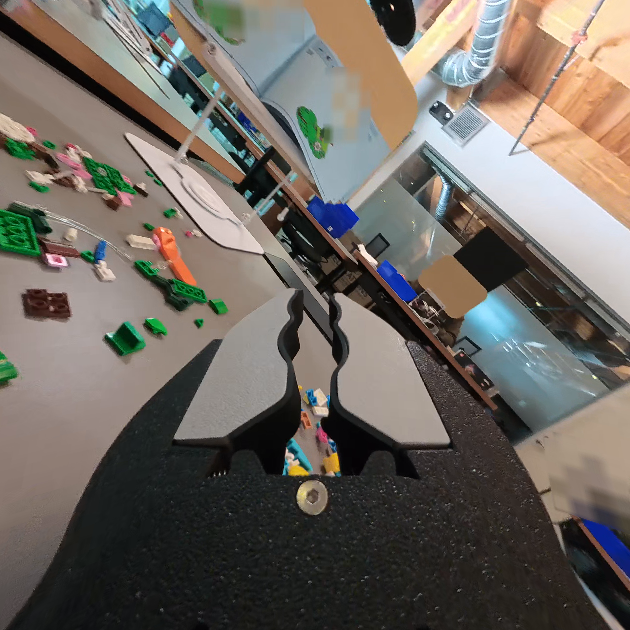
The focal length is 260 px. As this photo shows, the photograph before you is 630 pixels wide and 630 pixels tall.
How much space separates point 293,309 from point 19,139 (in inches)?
10.94

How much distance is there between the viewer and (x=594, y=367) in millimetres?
3049

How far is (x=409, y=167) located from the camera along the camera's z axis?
3.760 m

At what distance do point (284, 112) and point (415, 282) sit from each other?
200.4 centimetres

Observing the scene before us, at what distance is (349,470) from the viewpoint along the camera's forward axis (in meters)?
0.215

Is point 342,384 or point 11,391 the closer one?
point 342,384

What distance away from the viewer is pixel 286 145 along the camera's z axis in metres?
0.392

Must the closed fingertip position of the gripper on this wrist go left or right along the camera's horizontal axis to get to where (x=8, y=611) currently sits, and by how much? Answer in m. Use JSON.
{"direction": "left", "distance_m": 0.090}

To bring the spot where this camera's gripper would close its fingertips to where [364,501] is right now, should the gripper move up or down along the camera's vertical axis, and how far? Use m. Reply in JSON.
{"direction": "down", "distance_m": 0.044}

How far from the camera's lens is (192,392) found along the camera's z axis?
0.074 metres

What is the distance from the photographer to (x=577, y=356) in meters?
3.104

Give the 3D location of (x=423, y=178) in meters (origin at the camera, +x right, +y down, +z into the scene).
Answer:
(1.527, -1.915, 3.712)

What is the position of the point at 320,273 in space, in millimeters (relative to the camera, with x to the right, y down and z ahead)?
(75, -540, 3464)

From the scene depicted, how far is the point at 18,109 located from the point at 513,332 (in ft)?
13.653

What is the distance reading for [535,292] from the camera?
10.667ft

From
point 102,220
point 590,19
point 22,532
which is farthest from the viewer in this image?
point 590,19

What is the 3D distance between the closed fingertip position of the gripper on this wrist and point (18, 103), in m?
0.344

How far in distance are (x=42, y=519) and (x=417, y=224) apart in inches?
163.81

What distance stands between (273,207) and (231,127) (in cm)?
89.1

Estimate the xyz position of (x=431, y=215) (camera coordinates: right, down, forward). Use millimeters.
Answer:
(1618, -1380, 3676)

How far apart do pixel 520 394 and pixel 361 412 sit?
4.240 meters

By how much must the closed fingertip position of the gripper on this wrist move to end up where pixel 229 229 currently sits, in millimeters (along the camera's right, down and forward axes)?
(-145, -136, 306)

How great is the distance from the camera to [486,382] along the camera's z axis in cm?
165.0

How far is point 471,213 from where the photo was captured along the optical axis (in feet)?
11.579

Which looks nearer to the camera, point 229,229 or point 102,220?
point 102,220

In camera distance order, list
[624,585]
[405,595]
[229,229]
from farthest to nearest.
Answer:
1. [624,585]
2. [229,229]
3. [405,595]

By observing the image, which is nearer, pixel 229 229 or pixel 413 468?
pixel 413 468
